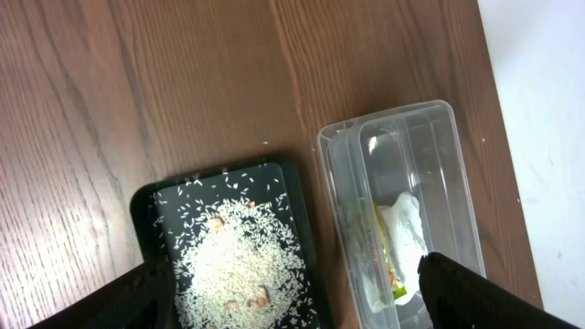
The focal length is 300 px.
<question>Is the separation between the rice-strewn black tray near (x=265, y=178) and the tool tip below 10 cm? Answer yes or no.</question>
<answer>no</answer>
